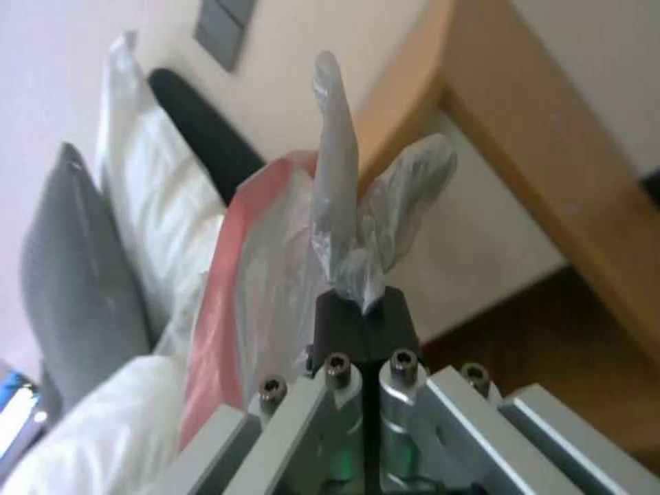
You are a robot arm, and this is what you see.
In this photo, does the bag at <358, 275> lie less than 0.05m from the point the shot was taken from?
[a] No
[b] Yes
[a]

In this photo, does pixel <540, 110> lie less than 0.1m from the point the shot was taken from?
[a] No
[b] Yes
[a]

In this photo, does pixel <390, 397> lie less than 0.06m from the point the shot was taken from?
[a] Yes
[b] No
[b]

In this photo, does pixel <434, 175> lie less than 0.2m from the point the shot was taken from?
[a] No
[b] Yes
[b]

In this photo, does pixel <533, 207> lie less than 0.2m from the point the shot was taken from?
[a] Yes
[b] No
[b]

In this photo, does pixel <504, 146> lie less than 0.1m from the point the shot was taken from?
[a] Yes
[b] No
[b]

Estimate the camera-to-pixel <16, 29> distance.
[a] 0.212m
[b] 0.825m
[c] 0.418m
[b]

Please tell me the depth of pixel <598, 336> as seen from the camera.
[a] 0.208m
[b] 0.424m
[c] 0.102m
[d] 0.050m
[b]

